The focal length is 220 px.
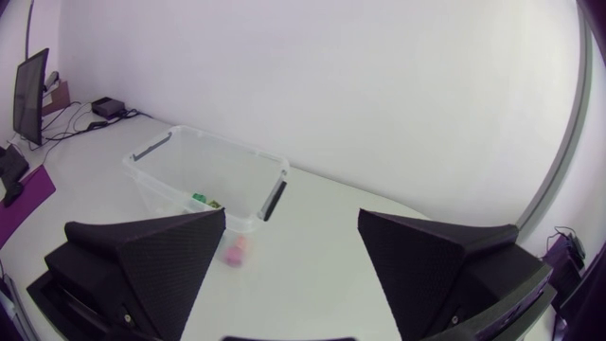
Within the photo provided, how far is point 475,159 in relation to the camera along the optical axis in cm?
52.7

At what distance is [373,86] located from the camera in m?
0.545

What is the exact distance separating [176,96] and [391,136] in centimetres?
79.5

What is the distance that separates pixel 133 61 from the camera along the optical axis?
721 millimetres

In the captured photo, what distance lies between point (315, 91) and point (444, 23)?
0.442 meters

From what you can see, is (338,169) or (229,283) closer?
(229,283)

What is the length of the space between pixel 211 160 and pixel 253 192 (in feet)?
0.387

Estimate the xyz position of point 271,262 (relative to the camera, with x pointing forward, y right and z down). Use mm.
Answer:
(404, -47, 211)

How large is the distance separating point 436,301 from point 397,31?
0.608 meters

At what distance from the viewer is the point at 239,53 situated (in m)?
0.603

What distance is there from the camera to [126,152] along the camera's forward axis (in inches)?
22.93

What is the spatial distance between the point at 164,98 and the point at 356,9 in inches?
31.22

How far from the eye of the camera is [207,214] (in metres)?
0.084

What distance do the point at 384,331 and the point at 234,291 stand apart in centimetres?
30.3

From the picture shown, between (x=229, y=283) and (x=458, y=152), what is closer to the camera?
(x=229, y=283)

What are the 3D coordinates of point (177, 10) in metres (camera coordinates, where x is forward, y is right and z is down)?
(0.569, -0.434, -0.552)

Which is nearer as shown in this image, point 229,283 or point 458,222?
point 229,283

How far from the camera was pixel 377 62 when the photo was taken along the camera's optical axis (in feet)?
1.679

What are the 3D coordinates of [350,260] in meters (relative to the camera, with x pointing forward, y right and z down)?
(0.440, 0.128, 0.230)

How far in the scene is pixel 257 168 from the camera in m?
0.432

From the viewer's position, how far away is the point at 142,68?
727 mm

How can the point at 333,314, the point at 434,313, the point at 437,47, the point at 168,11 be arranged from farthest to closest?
1. the point at 168,11
2. the point at 437,47
3. the point at 333,314
4. the point at 434,313

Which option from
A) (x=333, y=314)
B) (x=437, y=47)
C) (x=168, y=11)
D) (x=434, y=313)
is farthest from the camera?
(x=168, y=11)
